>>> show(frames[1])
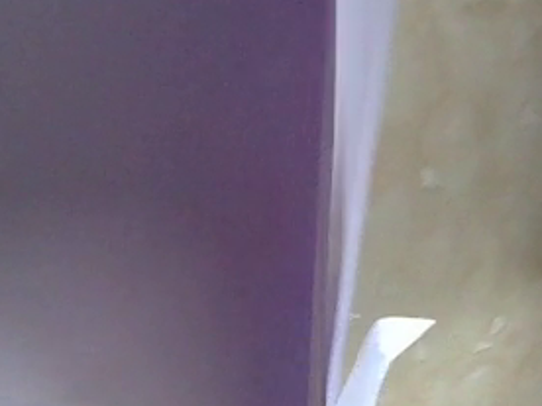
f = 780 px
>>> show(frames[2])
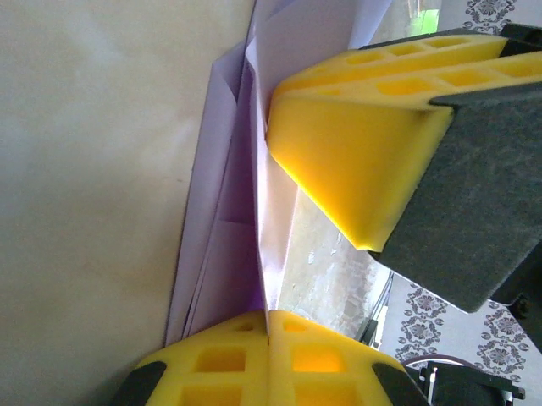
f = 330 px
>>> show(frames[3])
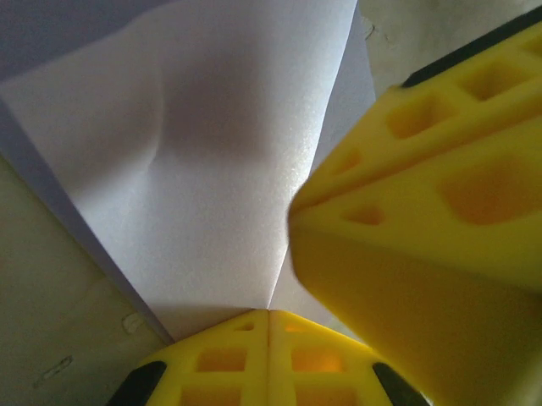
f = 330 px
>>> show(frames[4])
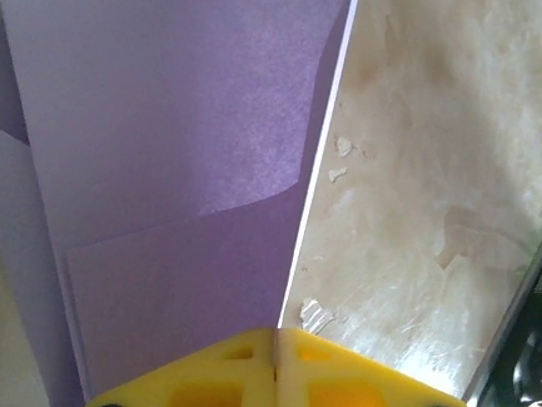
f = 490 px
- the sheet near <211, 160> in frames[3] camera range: 7.5 cm
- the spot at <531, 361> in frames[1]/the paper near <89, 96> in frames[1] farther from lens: the spot at <531, 361> in frames[1]
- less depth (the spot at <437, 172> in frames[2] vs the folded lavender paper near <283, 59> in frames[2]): the spot at <437, 172> in frames[2]
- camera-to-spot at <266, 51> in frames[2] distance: 8.2 cm
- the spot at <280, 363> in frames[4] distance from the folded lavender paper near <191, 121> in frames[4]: 6.3 cm
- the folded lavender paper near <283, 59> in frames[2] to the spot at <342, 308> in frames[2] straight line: 20.2 cm
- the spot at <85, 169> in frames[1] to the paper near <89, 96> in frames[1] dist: 1.2 cm
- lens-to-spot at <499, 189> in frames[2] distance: 6.3 cm
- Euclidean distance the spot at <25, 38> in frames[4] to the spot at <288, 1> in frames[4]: 8.2 cm
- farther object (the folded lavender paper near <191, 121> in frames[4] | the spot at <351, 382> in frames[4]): the folded lavender paper near <191, 121> in frames[4]
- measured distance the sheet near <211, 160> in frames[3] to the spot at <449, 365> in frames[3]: 5.7 cm
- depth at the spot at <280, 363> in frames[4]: 7.7 cm
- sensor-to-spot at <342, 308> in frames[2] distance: 24.6 cm
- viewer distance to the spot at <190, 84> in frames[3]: 6.8 cm
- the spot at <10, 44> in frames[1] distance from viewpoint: 11.0 cm
